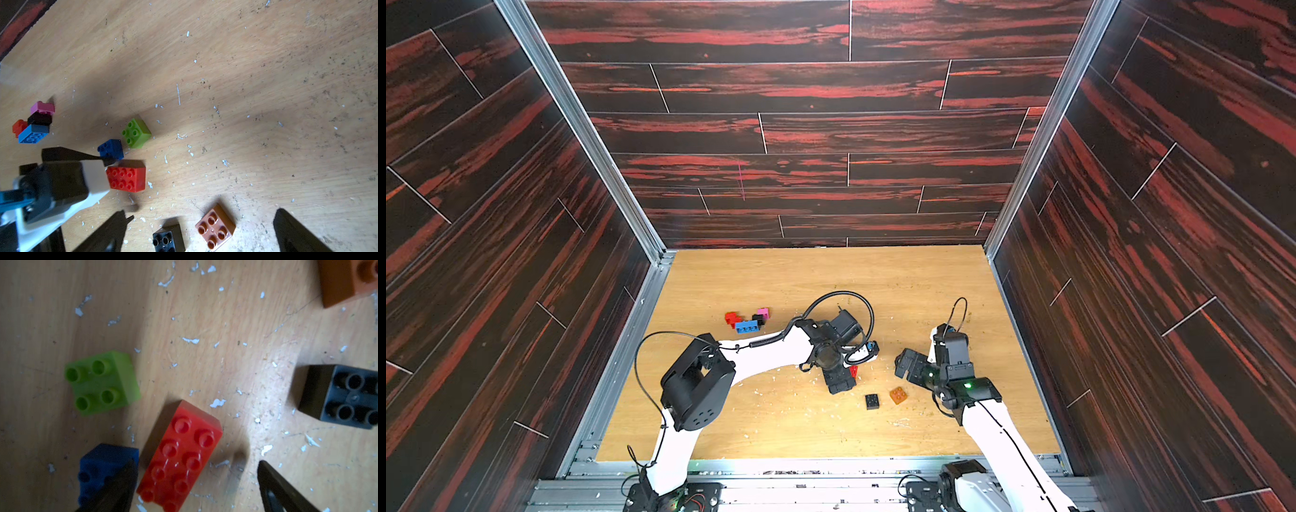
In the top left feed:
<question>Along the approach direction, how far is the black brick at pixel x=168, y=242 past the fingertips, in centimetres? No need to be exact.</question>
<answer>~5 centimetres</answer>
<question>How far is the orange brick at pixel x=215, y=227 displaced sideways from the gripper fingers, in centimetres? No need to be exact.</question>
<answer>right: 2 centimetres</answer>
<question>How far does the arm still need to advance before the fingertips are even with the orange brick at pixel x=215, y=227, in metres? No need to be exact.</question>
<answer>~0.05 metres</answer>
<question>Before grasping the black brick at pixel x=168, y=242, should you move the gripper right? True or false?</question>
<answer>false</answer>
